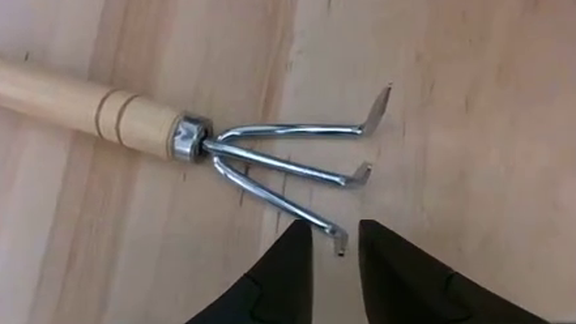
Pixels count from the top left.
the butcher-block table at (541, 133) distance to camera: 123mm.
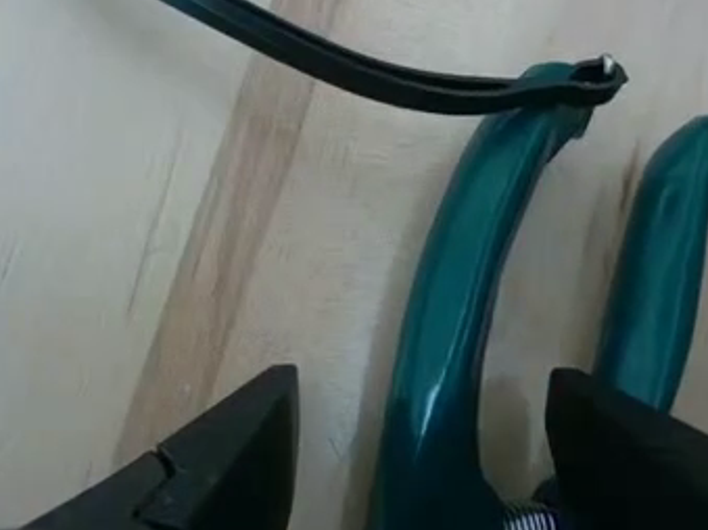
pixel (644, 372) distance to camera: 104mm.
